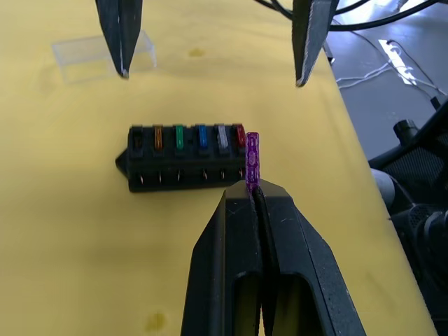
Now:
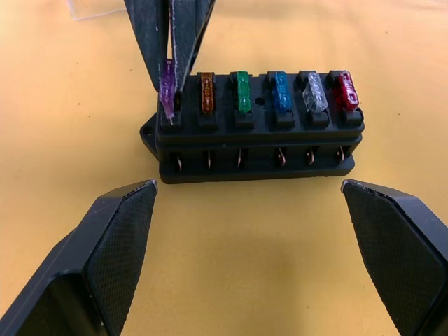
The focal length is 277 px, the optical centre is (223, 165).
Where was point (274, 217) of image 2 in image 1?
[200, 212]
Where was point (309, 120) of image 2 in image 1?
[218, 153]
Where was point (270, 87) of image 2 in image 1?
[196, 134]
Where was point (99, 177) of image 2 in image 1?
[87, 190]
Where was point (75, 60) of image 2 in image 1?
[67, 113]
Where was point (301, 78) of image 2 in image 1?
[215, 128]
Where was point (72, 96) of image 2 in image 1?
[66, 138]
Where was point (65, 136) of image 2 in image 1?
[62, 165]
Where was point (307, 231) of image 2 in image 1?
hidden
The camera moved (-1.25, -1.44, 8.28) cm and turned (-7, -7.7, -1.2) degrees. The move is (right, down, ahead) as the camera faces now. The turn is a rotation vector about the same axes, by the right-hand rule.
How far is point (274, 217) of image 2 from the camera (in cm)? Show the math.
Match in image 1: (200, 212)
Lens distortion: small
With the camera's turn undone = (200, 212) rotated by (7, 7.7, 1.2) degrees = (237, 178)
Parallax in y = 178 - 217 = -39 px
Pixels from centre = 178 - 165 = 13 px
Depth = (focal length * move down - pixels from centre * move ahead) / parallax = (277 * (-1.44) - 13 * 8.28) / (-39) = (-398.88 - 107.64) / (-39) = -506.52 / (-39) = 13.0 cm
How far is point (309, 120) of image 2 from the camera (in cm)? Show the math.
Match in image 1: (218, 153)
Lens distortion: small
With the camera's turn undone = (218, 153) rotated by (7, 7.7, 1.2) degrees = (256, 119)
Parallax in x = 256 - 309 = -53 px
Pixels from centre = 256 - 223 = 33 px
Depth = (focal length * move right - pixels from centre * move ahead) / parallax = (277 * (-1.25) - 33 * 8.28) / (-53) = (-346.25 - 273.24) / (-53) = -619.49 / (-53) = 11.7 cm
